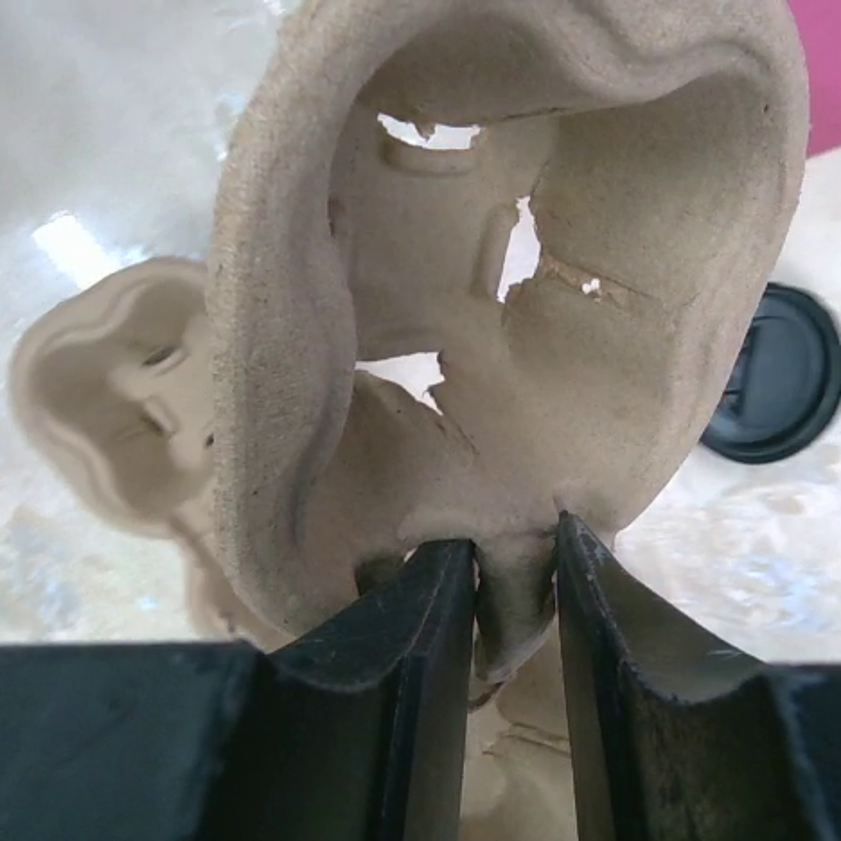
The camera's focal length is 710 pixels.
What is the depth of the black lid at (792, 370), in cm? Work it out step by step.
Real size ~ 8.8 cm
Edges: (752, 462), (821, 304)
Size in the image = sqrt((821 - 752)**2 + (462 - 304)**2) = 172 px
Depth = focal length * real size / size in the image = 710 * 8.8 / 172 = 36.3 cm
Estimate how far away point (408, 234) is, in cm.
13.5
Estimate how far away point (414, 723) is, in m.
0.075
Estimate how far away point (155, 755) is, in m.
0.031
